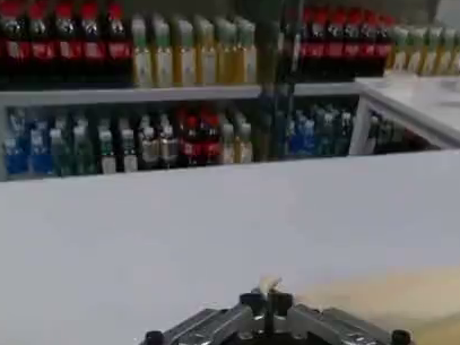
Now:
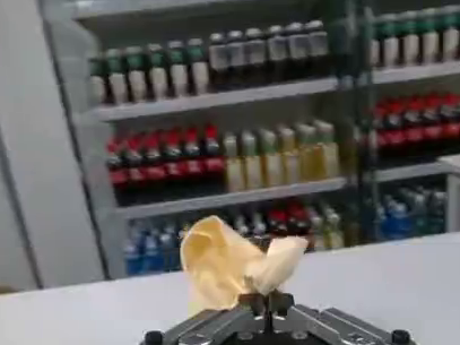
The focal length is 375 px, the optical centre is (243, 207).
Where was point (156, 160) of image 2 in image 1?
[42, 34]
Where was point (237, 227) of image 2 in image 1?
[142, 129]
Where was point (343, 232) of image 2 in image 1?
[252, 144]
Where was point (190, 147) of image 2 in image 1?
[88, 25]
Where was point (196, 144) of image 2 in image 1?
[95, 22]
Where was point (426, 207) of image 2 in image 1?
[333, 127]
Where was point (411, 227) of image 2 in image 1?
[316, 145]
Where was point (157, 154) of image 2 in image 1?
[44, 27]
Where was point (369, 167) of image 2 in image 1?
[287, 79]
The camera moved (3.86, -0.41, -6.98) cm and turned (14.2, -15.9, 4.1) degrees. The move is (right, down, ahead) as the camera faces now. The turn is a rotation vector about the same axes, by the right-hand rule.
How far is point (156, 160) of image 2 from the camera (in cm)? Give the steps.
Match in image 1: (42, 34)
Lens distortion: small
With the camera's turn undone = (42, 34) rotated by (-14.2, 15.9, -4.1) degrees = (164, 157)
Disparity in x = 164 - 156 = 8 px, too small to triangulate
Depth by eye: about 135.3 cm
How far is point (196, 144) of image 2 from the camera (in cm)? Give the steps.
Match in image 1: (95, 22)
Lens distortion: small
With the camera's turn undone = (95, 22) rotated by (-14.2, 15.9, -4.1) degrees = (205, 141)
Disparity in x = 205 - 196 = 9 px, too small to triangulate
Depth by eye: about 136.2 cm
